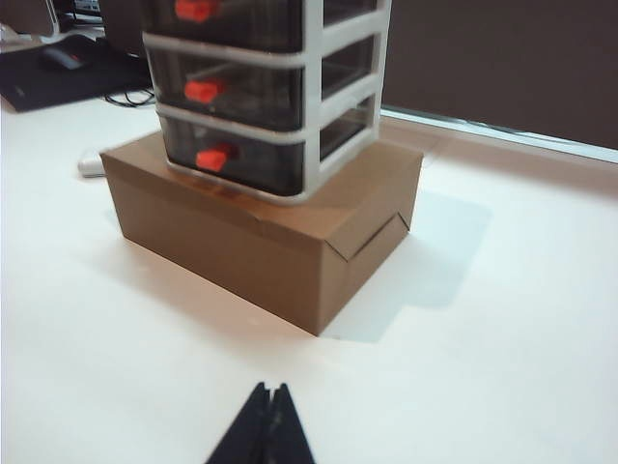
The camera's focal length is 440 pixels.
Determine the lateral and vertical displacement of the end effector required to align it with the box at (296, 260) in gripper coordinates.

0.007 m left, 0.096 m down

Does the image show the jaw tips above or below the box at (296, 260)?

below

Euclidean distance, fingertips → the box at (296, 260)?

about 0.211 m

